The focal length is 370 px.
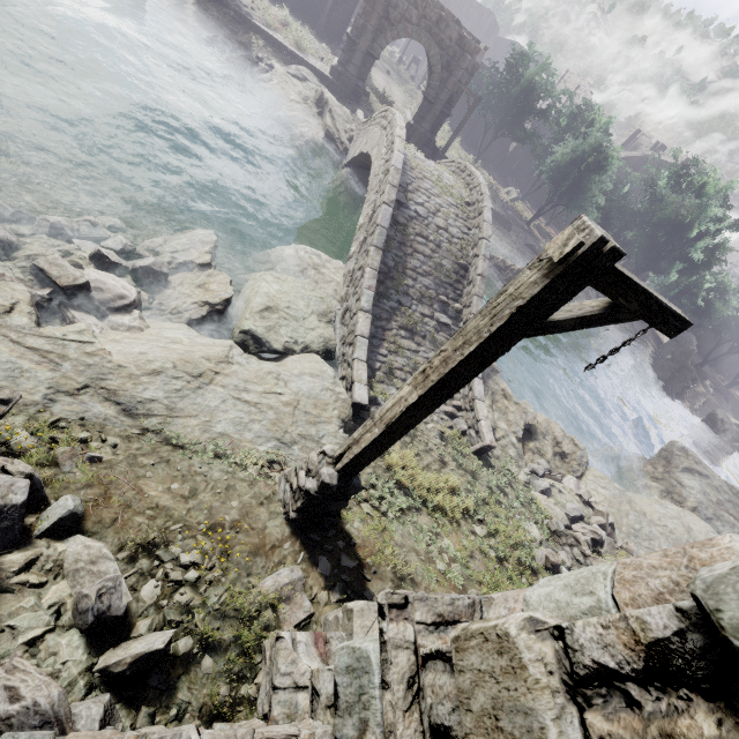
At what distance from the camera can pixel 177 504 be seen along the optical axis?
4.31 meters

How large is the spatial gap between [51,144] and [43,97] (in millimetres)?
2855

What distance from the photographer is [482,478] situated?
8.70 m

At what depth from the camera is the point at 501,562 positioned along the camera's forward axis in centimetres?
668

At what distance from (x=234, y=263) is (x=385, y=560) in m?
8.98

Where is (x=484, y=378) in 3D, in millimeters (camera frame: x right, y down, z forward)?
(3700, 279, 11898)

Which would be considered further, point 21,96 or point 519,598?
point 21,96

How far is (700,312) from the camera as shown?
4291 cm

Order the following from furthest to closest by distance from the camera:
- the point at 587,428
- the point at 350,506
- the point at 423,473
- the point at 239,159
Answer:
1. the point at 587,428
2. the point at 239,159
3. the point at 423,473
4. the point at 350,506

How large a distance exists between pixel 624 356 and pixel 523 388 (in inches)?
903

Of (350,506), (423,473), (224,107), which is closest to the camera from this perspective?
(350,506)

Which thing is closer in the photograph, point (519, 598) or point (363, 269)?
point (519, 598)

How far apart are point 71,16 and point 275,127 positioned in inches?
315

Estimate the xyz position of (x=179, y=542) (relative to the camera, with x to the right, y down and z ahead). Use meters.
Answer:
(-2.05, 1.86, 3.98)

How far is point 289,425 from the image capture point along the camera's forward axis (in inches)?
257

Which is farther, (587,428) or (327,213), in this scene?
(587,428)

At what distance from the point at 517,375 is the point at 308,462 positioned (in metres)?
14.8

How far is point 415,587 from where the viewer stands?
17.1 feet

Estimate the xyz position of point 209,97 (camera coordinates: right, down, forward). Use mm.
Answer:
(-7419, -12614, 17141)

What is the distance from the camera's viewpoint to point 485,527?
7.29m

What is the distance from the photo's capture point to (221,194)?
43.1ft

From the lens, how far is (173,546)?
390cm

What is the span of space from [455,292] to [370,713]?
11.2 metres
